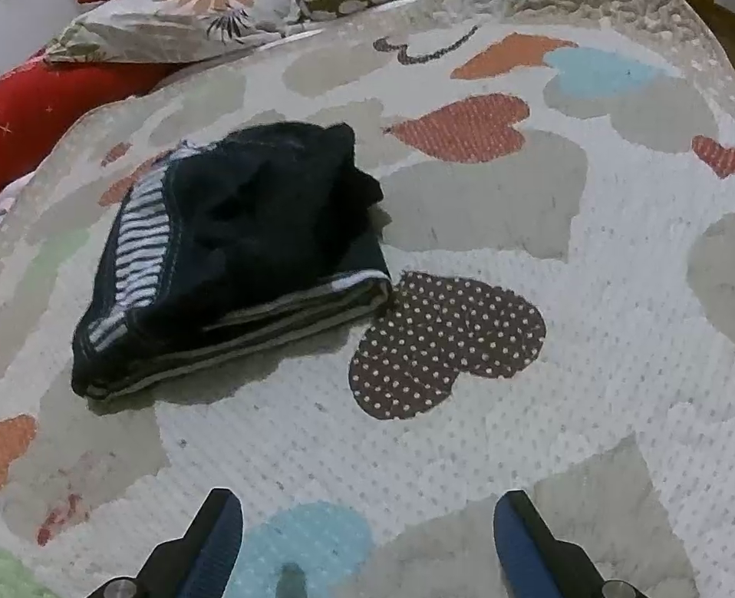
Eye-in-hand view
i need the depth for point (x=156, y=593)
about 6.6 cm
Check whether point (x=151, y=305) lies at a greater depth than point (x=44, y=365). Answer yes or no.
no
Which one's nearer, point (x=653, y=58) or point (x=347, y=571)?
point (x=347, y=571)
distance from camera to point (x=107, y=404)?
about 21.1 cm
how far away is point (x=107, y=404) from point (x=347, y=571)
about 15.4 cm
